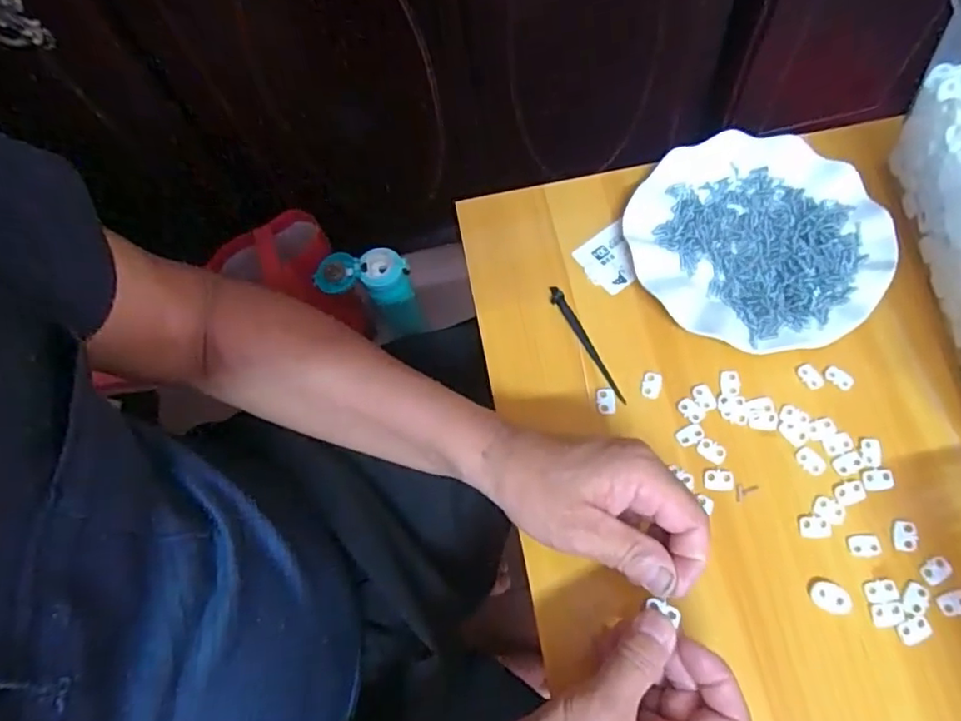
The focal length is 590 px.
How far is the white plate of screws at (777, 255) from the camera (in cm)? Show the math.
Opposite edges: (625, 241), (898, 241)
Physical span parallel to the image plane ≈ 20.6 cm
Span in the image = 898 − 625 = 273 px
Depth = focal length × physical span / span in the image = 590 × 20.6 / 273 = 44.5 cm
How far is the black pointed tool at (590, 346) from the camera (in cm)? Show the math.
Opposite edges: (551, 286), (619, 402)
Physical span parallel to the image plane ≈ 9.8 cm
Span in the image = √((619 − 551)² + (402 − 286)²) = 134 px
Depth = focal length × physical span / span in the image = 590 × 9.8 / 134 = 43.1 cm
